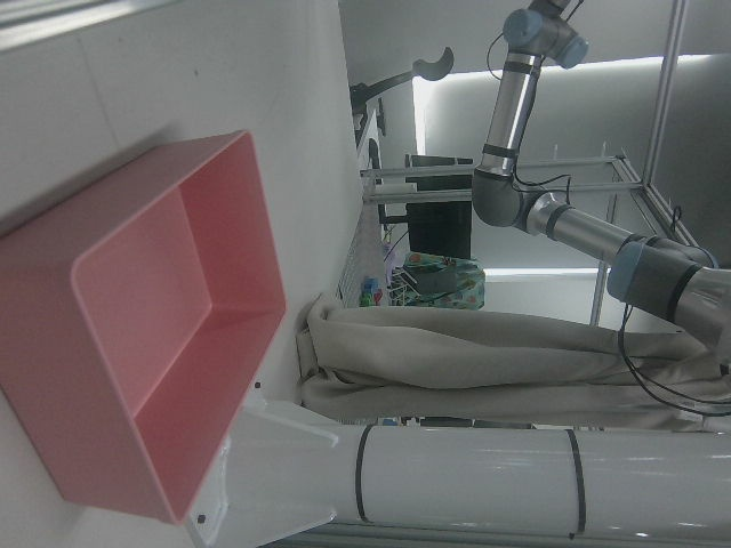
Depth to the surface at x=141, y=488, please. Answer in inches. Looks like 15.3 inches.
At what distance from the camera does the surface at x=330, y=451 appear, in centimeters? Somewhere near 67.0 centimeters.
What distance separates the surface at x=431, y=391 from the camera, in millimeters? The surface at x=431, y=391 sits about 1041 millimeters away.
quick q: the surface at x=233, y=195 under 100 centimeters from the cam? yes
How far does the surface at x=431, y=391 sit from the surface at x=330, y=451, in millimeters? approx 409 millimeters
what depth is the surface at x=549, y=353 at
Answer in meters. About 1.034 meters.
